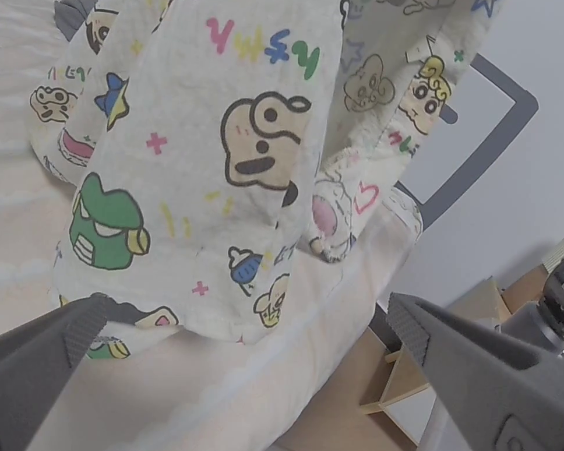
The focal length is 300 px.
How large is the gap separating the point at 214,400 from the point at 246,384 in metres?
0.034

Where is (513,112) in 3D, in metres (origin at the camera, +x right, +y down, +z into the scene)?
(0.625, -0.259, 0.664)

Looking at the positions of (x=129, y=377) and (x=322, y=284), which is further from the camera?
(x=322, y=284)

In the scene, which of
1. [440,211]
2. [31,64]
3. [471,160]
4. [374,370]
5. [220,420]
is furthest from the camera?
[374,370]

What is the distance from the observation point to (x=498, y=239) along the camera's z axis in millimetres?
788

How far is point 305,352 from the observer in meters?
0.327

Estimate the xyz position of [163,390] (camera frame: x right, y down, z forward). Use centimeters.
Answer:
(-8.6, 13.2, 21.6)

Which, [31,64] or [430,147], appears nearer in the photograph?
[31,64]

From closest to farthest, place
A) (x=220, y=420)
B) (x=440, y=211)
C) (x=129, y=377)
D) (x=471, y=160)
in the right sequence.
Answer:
(x=129, y=377)
(x=220, y=420)
(x=471, y=160)
(x=440, y=211)

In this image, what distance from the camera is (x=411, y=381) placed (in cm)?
78.8

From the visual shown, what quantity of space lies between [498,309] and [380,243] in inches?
16.95

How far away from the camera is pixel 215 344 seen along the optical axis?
0.270 meters

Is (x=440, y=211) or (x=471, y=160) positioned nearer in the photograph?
(x=471, y=160)

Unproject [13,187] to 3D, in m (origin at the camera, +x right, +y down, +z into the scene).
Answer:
(-0.248, -0.021, 0.216)

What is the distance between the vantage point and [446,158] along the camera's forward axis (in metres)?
0.787

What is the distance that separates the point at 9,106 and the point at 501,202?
1.063 metres

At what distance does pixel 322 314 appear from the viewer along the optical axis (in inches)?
15.00

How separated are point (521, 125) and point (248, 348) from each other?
844 mm

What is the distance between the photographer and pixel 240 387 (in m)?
0.258

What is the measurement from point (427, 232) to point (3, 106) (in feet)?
3.264

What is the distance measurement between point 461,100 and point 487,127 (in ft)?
0.337

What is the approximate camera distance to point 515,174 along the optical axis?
71.3 centimetres

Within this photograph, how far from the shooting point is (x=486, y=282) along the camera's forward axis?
33.09 inches
